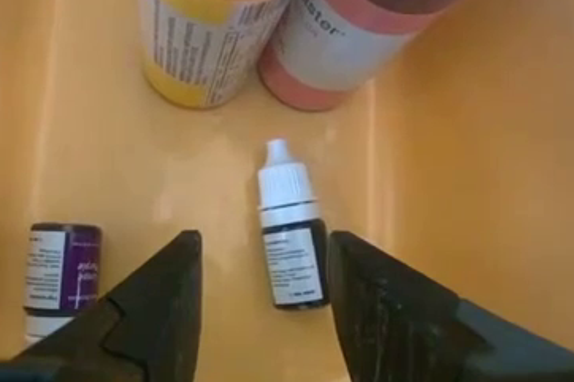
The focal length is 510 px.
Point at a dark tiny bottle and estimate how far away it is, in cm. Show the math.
Position in the image: (292, 222)
Endpoints: (281, 140), (304, 308)
Size in pixels = √((304 − 281)² + (308 − 140)²) = 170 px
Physical size ≈ 5.0 cm
Depth = focal length × physical size / size in pixels = 510 × 5.0 / 170 = 15.0 cm
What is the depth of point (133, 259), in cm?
14.4
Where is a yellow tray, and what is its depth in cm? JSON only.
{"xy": [482, 160], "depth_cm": 13.9}
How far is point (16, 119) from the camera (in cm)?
14.3
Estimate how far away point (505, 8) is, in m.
0.14
